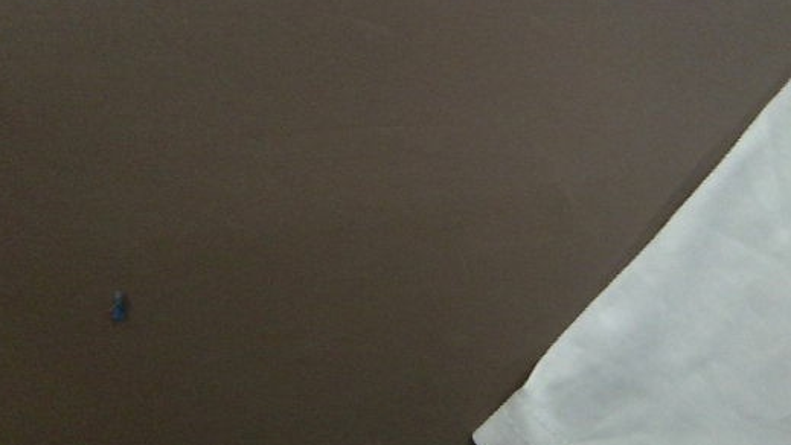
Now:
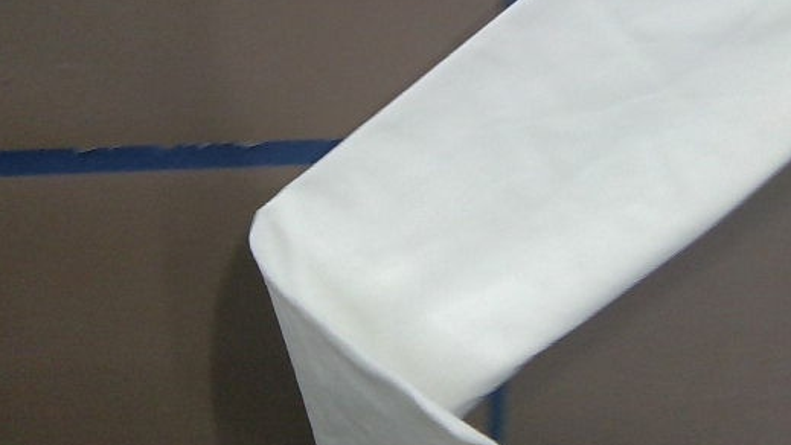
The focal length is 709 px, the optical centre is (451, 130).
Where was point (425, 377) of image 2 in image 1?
out of view
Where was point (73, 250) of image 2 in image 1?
[668, 4]
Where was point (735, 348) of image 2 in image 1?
out of view
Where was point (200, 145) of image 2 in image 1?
out of view
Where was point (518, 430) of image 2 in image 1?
out of view
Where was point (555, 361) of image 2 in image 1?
out of view
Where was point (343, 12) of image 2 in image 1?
out of view
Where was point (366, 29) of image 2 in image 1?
out of view
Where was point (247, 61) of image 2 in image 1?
out of view
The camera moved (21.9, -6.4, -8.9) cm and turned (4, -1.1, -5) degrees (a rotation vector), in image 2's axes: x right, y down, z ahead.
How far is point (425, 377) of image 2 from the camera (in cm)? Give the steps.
Same point in image 1: out of view, so can't triangulate
Depth ≈ 28.1 cm
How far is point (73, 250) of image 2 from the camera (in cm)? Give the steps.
Same point in image 1: (668, 4)
Lens distortion: small
Corrected for the turn = (668, 4) rotated by (-4, 1.1, 5) degrees = (689, 74)
Shift in x = 689 − 73 = 616 px
Pixels from centre = 689 − 451 = 238 px
Depth = (focal length × move right − pixels from centre × move ahead) / shift = (709 × 21.9 − 238 × (-8.9)) / 616 = (15527.1 − (-2118.2)) / 616 = 17645.3 / 616 = 28.6 cm
